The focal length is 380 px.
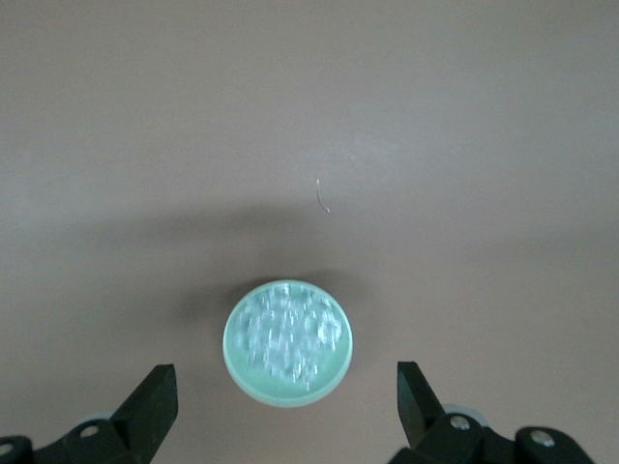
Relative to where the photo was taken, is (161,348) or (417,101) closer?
(417,101)

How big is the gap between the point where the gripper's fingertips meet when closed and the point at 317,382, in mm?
254

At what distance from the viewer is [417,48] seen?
40.0cm

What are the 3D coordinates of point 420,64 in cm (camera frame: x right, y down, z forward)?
(11.7, -18.3, 40.2)

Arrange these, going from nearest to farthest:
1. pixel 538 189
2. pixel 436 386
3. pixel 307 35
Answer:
pixel 307 35 < pixel 538 189 < pixel 436 386

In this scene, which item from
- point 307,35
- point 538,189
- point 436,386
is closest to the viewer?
point 307,35

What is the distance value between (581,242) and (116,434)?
498 mm

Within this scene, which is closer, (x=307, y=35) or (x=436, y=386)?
(x=307, y=35)

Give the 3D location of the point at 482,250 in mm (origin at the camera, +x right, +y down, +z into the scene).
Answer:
(197, 20, 431)

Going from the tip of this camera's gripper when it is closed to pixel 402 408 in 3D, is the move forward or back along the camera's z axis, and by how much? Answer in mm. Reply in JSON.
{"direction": "back", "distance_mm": 24}

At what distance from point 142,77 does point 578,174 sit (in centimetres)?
49.6

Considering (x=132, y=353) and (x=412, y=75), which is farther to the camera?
(x=132, y=353)

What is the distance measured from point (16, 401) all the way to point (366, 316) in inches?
16.66

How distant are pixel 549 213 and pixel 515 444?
403 millimetres

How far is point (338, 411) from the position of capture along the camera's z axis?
452 millimetres

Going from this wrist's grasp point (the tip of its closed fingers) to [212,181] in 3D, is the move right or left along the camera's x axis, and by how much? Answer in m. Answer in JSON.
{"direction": "left", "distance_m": 0.099}

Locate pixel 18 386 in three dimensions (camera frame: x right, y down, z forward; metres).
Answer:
(-0.344, 0.179, 0.435)

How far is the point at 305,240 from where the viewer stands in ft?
1.39

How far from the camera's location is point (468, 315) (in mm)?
441

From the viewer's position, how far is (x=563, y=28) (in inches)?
15.81

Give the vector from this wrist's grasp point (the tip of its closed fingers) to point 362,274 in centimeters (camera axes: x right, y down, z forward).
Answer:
(6.9, -1.3, 26.7)

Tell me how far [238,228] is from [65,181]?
19.6 cm

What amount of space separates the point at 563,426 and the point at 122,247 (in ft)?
1.89

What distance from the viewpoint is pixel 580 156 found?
0.42 m

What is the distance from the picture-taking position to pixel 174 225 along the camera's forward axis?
0.42 meters

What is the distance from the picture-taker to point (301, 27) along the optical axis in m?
0.39

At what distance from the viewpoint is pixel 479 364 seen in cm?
44.9
